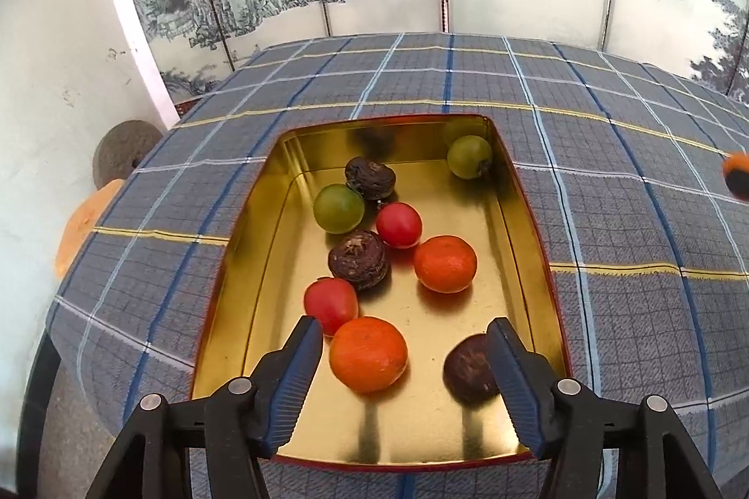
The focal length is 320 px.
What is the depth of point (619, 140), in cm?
29.3
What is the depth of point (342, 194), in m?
0.219
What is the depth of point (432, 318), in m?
0.188
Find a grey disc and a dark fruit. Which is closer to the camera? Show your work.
Grey disc: pixel (136, 143), depth ≈ 111.1 cm
Dark fruit: pixel (358, 259), depth ≈ 19.4 cm
Compare the depths: 19.4 < 111.1
Answer: dark fruit
